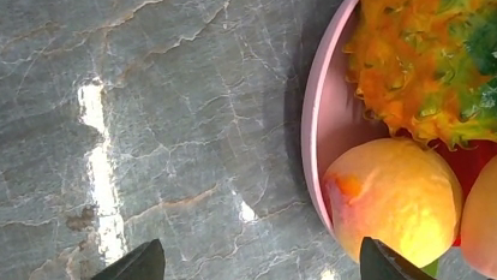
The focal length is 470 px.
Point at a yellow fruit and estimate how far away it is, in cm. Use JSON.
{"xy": [391, 191], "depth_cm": 23.9}
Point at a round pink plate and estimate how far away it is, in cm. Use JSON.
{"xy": [335, 125], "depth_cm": 28.3}
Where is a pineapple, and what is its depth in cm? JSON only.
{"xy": [479, 41], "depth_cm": 19.1}
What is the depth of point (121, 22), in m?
0.195
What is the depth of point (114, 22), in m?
0.193
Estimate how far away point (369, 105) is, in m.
0.256
